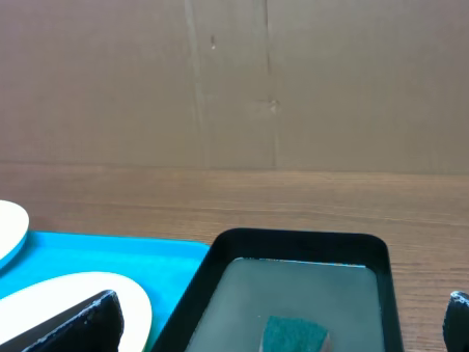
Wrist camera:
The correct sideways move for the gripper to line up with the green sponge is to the right.
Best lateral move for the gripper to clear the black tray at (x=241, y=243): right.
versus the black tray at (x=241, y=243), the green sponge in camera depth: closer
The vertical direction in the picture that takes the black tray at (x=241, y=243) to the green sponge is down.
